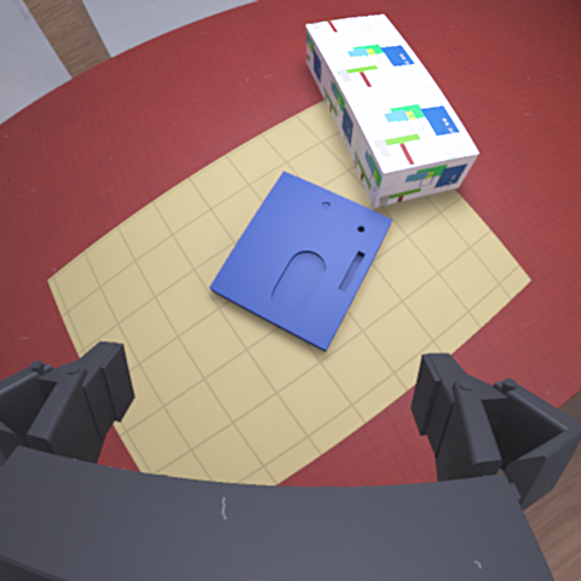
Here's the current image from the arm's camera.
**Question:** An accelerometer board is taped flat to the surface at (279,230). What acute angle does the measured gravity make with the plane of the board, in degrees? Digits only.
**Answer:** 90

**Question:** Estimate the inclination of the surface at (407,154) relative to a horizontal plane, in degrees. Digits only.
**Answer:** 0

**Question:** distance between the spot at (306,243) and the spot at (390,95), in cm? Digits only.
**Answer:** 19

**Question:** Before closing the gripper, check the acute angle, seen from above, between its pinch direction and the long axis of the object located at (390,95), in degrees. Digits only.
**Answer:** 72

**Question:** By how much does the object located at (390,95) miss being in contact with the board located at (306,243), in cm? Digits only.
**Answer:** 1

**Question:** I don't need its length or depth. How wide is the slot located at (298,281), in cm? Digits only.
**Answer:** 4

